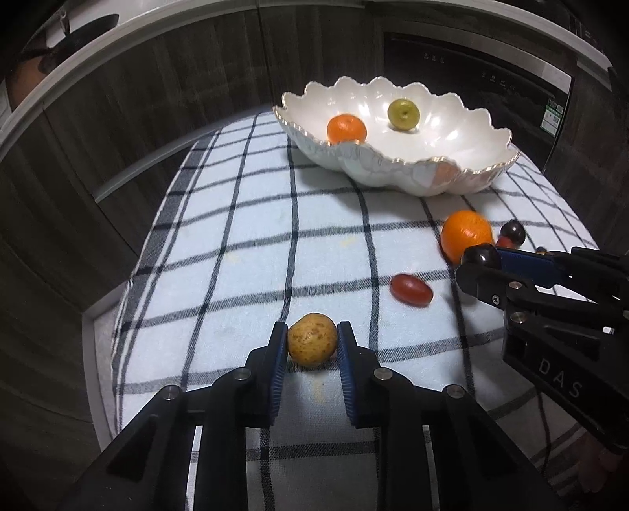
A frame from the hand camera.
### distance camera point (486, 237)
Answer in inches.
5.6 inches.

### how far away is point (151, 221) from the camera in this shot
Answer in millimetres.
615 millimetres.

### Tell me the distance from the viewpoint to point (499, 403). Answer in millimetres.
100 millimetres.

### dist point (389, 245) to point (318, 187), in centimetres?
9.5 centimetres.

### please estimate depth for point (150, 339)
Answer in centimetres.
14.5 centimetres.

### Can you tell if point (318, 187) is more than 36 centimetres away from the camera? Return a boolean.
False

